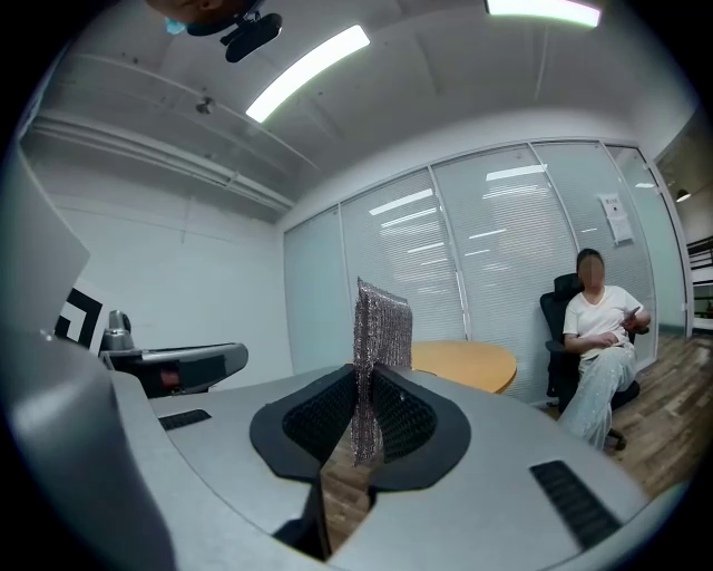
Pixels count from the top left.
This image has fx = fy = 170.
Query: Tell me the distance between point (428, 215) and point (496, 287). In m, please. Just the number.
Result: 0.78
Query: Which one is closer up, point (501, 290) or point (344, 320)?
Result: point (501, 290)
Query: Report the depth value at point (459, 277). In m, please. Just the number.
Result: 1.16
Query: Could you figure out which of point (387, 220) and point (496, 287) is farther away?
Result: point (387, 220)
